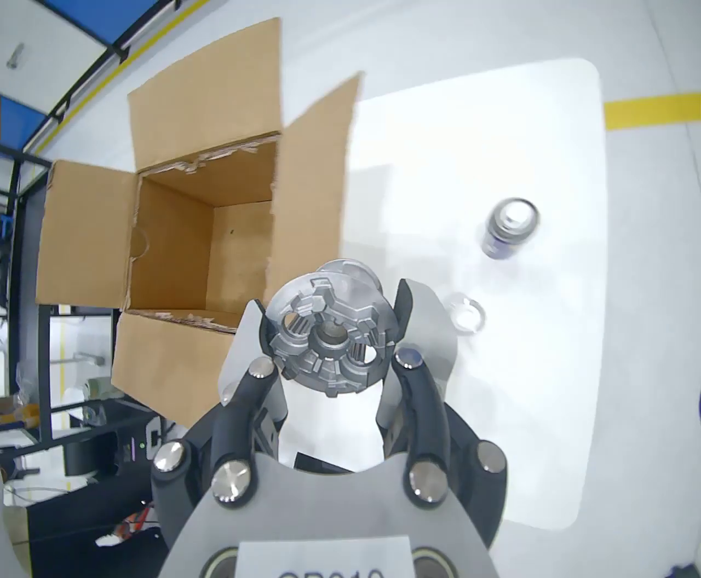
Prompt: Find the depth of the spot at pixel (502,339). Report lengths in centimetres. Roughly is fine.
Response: 34cm

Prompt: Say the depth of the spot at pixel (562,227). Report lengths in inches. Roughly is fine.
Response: 12in

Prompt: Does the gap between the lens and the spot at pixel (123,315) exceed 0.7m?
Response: No

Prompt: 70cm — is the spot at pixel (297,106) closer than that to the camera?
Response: No

